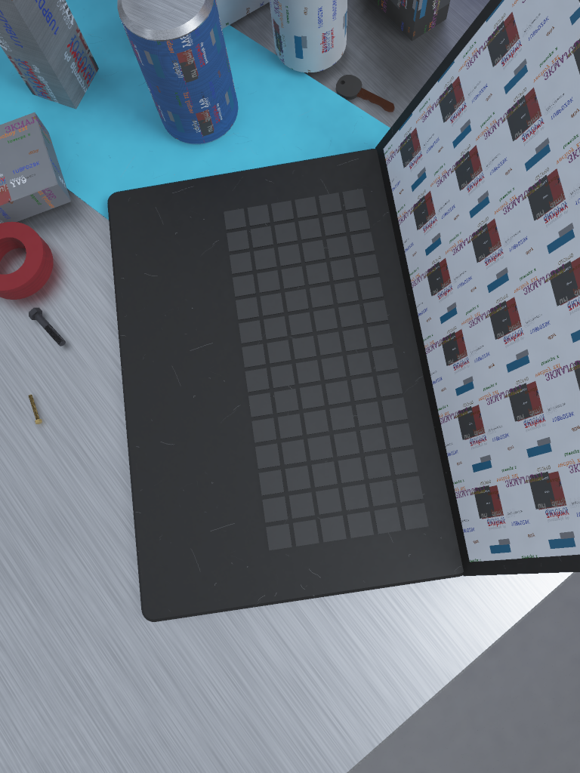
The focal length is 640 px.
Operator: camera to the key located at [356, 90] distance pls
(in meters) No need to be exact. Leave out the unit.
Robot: 0.54
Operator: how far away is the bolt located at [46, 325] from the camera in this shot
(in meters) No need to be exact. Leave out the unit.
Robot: 0.50
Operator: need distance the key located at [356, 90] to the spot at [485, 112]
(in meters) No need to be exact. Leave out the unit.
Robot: 0.18
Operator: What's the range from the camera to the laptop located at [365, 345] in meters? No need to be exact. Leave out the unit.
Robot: 0.47
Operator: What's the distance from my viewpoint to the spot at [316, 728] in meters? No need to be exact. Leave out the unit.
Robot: 0.43
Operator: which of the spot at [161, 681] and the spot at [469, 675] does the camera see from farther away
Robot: spot at [469, 675]
